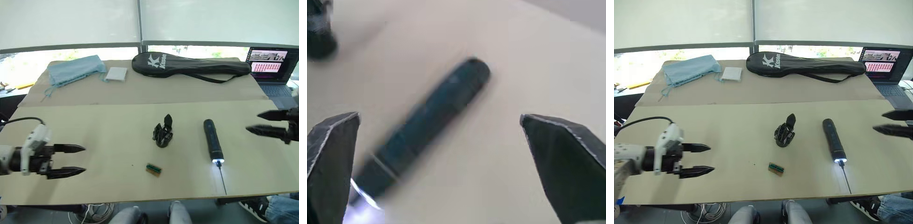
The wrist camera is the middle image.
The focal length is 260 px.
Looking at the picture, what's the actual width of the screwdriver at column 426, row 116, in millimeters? 31 millimeters
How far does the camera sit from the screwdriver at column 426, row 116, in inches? 9 inches
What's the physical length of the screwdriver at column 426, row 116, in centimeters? 16 centimeters
